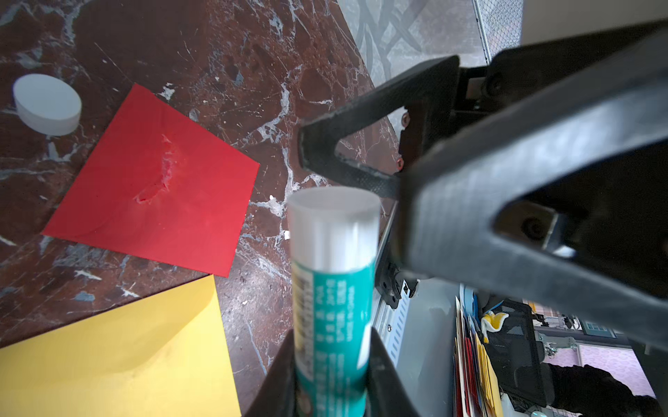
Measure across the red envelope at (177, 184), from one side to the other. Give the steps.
Actual size ≈ 10.7 cm
Opposite edges: (134, 255), (210, 133)
Size in the image = √((210 − 134)² + (255 − 133)²) = 144 px
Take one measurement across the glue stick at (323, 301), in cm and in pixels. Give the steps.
Actual size ≈ 1.9 cm
Opposite edges: (293, 301), (371, 301)
Size in the image = 371 − 293 = 78 px
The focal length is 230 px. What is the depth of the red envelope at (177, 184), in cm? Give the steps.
Depth = focal length × actual size / size in the image = 230 × 10.7 / 144 = 17.1 cm
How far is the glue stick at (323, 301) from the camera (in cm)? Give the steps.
Depth = focal length × actual size / size in the image = 230 × 1.9 / 78 = 5.6 cm
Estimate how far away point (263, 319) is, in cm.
22.0
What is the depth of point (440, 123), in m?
0.108
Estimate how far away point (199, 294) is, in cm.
18.0
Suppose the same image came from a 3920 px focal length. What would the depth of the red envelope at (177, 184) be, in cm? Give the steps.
Depth = focal length × actual size / size in the image = 3920 × 10.7 / 144 = 291.3 cm
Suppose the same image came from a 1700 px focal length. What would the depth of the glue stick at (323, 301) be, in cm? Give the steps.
Depth = focal length × actual size / size in the image = 1700 × 1.9 / 78 = 41.4 cm
